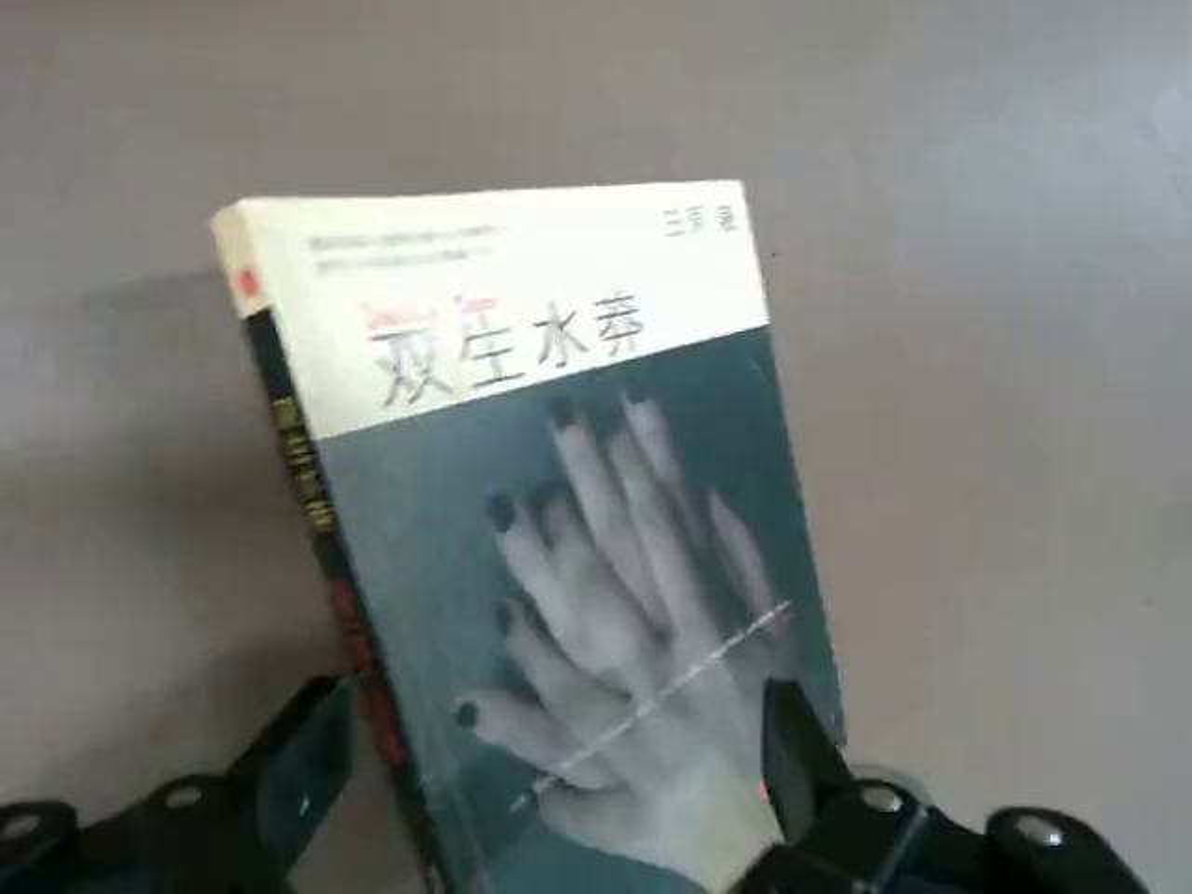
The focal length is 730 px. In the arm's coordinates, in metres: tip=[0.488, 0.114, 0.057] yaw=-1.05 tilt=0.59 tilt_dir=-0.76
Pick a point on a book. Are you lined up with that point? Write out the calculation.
Book: at (524, 392)
Going straight down, the gripper lands at: (518, 669)
Error right in the picture ≈ 0.005 m
Error up in the picture ≈ 0.069 m
Picture right, in the arm's axes = (cos(yaw), sin(yaw)) = (cos(-1.05), sin(-1.05)) = (0.498, -0.867)
Picture up, in the arm's axes = (-sin(yaw), cos(yaw)) = (0.867, 0.498)
Move = error right × picture right + error up × picture up = 0.005 × (0.498, -0.867) + 0.069 × (0.867, 0.498) = (0.062, 0.030) m
New position = tip + move = (0.488, 0.114) + (0.062, 0.030) = (0.550, 0.144) m
Length of the move = √(0.062² + 0.030²) = 0.069 m
Lined up (within 0.02 m)? 0.069 ≥ 0.02, so no
